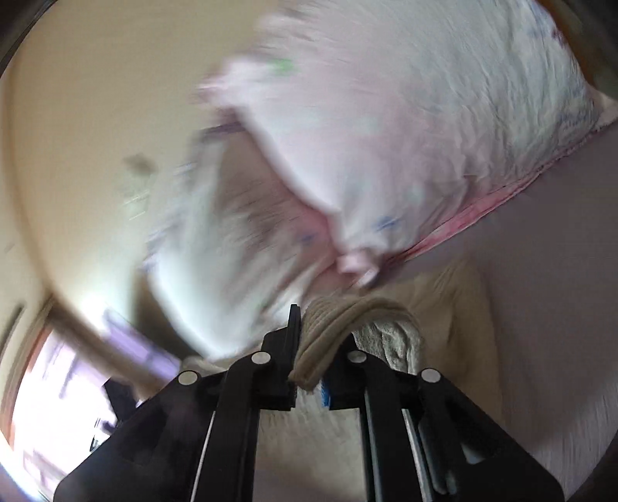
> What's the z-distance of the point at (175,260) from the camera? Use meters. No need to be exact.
0.41
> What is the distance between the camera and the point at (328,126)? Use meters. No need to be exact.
0.21
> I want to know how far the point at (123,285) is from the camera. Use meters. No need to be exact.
0.77
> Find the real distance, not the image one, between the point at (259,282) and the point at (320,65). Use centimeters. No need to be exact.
31
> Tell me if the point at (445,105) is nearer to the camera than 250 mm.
Yep.
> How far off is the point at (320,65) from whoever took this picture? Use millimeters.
176
